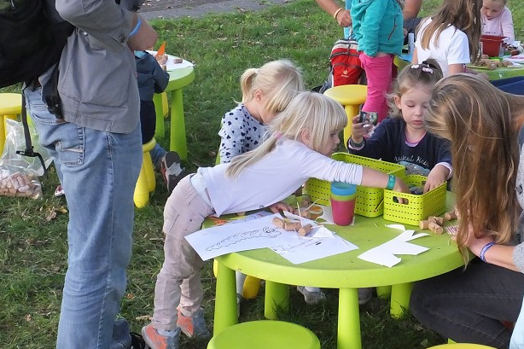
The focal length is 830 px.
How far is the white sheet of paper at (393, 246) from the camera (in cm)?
334.8
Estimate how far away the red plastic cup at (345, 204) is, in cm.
359.0
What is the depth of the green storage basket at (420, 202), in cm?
361.5
